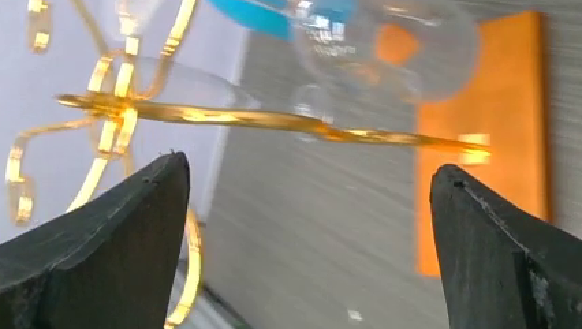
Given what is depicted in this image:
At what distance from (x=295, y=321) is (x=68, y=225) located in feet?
1.979

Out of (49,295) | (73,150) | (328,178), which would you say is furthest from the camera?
(73,150)

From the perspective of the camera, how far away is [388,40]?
27.8cm

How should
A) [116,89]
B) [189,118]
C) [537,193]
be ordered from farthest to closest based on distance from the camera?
[537,193]
[189,118]
[116,89]

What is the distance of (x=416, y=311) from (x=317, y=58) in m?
0.333

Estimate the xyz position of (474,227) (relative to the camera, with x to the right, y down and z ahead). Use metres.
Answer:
(0.033, 0.011, 0.106)

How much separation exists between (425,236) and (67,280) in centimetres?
47.4

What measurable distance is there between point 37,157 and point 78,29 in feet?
0.567

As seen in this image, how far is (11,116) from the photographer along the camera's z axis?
2.426ft

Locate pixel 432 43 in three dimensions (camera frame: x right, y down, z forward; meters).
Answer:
(0.071, -0.061, 0.289)

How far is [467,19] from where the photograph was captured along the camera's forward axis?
300 mm

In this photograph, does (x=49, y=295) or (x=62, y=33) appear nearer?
(x=49, y=295)

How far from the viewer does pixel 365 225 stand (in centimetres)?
60.0

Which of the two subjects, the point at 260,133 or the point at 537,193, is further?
the point at 260,133

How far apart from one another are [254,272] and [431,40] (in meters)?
0.512

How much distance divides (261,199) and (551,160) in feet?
1.283

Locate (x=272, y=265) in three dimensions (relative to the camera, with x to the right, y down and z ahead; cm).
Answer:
(-2.1, 11.8, 72.2)

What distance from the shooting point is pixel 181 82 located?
0.826 metres

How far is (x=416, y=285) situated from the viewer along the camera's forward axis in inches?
21.43

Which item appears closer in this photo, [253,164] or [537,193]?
[537,193]

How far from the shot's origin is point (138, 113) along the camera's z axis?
0.303 metres

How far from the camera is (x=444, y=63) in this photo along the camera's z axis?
11.76 inches

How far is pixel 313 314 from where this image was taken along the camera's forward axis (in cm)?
65.5
